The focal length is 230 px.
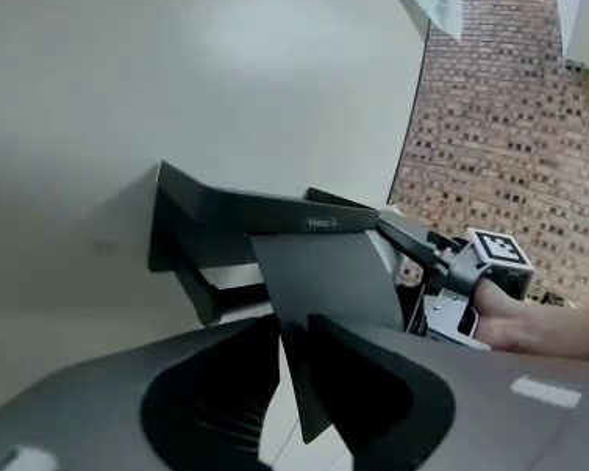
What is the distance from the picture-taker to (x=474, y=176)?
154.1cm

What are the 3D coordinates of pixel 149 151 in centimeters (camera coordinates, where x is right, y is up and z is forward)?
(-10.9, 6.0, 15.1)

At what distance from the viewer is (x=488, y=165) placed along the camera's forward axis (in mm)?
1456

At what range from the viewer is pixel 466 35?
1439 mm

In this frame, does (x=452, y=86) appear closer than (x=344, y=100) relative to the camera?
No

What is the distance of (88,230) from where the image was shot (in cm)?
14.2

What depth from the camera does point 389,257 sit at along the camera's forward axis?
24.1 centimetres

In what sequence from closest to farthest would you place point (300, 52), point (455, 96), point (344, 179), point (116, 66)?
point (116, 66) → point (300, 52) → point (344, 179) → point (455, 96)

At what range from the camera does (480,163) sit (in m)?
1.502

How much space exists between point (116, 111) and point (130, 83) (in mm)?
22

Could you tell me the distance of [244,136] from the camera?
0.197 m

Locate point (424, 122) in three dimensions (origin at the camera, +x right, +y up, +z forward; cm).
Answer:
(119.9, 100.4, 184.1)

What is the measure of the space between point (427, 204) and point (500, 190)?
23.31 inches

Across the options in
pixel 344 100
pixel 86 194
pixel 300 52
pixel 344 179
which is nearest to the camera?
pixel 86 194

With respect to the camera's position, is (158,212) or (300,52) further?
(300,52)

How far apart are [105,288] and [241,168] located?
158mm

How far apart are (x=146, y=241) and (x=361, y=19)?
0.359 metres

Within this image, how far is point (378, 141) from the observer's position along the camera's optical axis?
1.117 ft

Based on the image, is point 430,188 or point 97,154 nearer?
point 97,154

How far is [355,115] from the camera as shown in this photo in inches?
11.16

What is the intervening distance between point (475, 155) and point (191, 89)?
6.911 ft

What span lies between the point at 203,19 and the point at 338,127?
0.192 m

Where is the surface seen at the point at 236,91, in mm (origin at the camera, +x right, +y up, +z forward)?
(-50, 122, 175)
